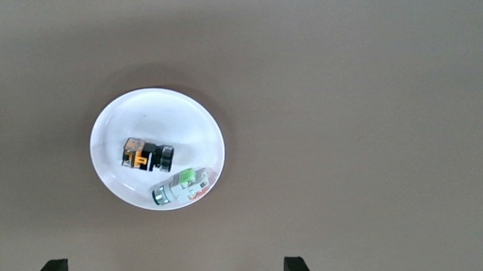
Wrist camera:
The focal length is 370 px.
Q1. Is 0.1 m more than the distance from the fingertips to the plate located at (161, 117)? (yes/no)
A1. no

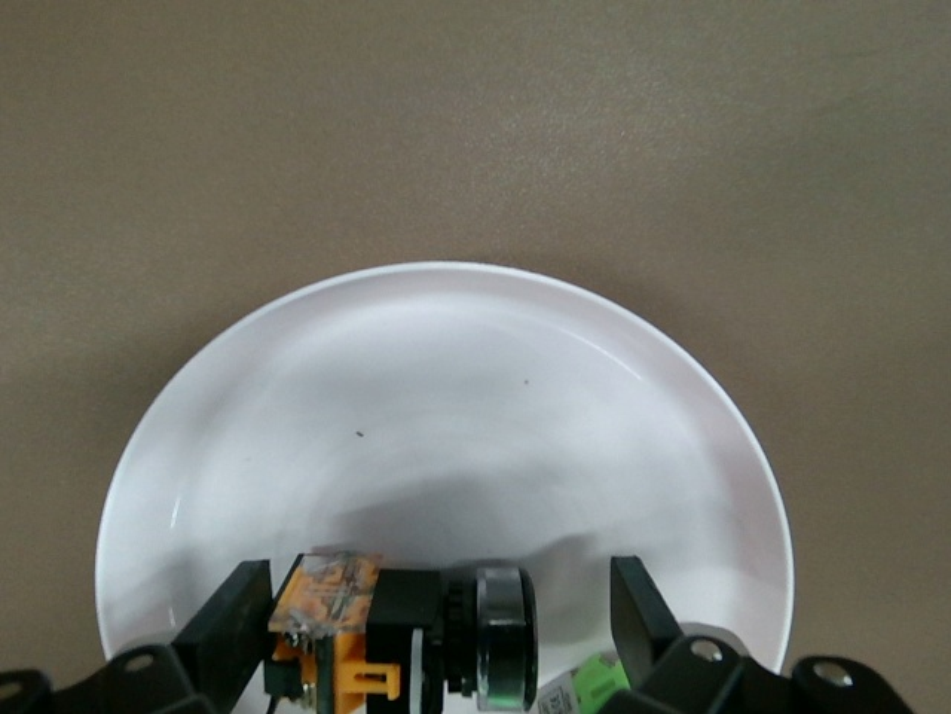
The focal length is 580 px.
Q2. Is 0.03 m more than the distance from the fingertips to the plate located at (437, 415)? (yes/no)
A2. no

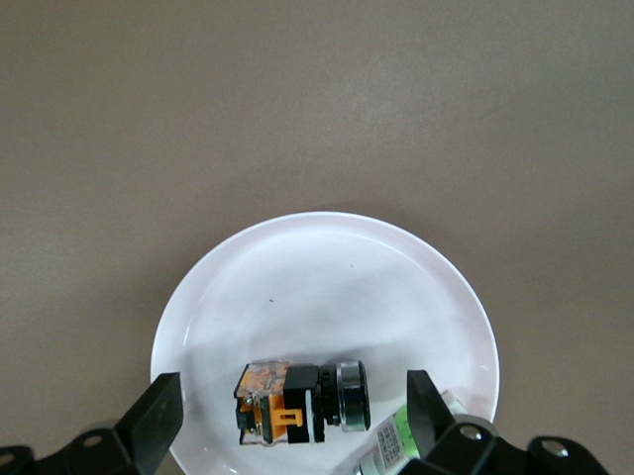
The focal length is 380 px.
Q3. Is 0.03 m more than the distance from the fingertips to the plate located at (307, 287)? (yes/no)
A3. no

